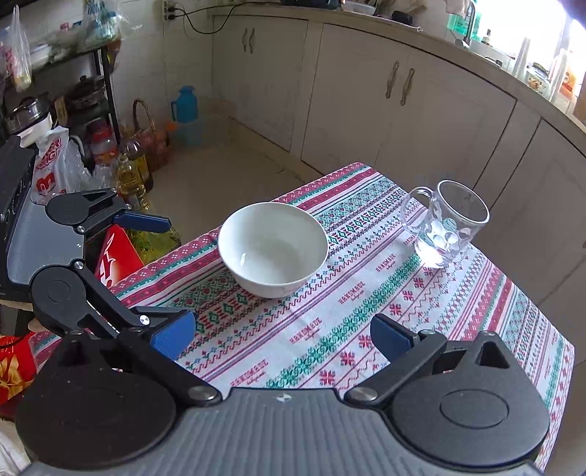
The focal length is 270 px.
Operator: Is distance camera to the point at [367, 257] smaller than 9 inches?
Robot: No.
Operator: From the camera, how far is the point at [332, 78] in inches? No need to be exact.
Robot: 36
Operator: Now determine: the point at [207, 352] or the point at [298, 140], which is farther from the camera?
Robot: point at [298, 140]
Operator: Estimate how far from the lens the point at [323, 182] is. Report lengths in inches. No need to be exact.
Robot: 17
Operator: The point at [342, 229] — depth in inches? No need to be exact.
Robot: 14
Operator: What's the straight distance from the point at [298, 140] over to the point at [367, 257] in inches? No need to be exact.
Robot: 41
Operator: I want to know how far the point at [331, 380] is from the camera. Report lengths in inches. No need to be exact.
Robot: 9
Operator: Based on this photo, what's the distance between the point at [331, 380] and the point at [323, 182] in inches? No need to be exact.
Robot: 12
